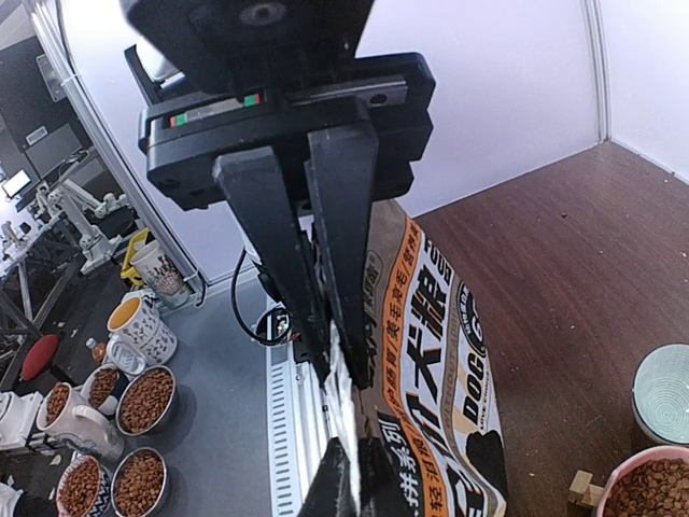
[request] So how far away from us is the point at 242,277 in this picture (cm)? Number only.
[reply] 74.5
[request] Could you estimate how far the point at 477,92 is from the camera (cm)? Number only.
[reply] 64.1
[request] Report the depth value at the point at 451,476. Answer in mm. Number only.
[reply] 141
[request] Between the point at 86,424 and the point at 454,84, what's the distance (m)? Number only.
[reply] 0.865
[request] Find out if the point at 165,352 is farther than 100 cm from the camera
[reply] No.
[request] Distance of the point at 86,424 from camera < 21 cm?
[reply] No.
